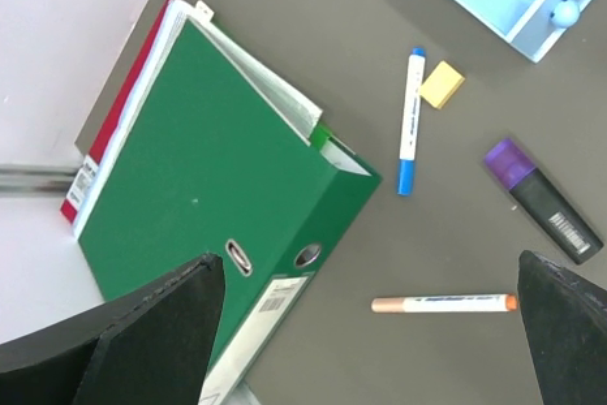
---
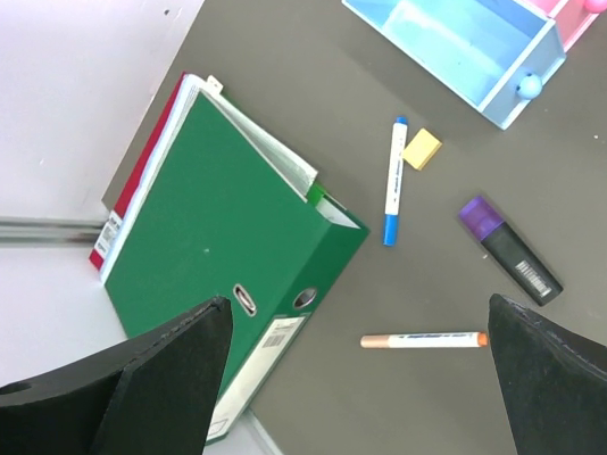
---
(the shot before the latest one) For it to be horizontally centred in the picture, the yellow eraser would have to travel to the left.
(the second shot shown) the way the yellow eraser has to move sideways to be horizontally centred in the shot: left.
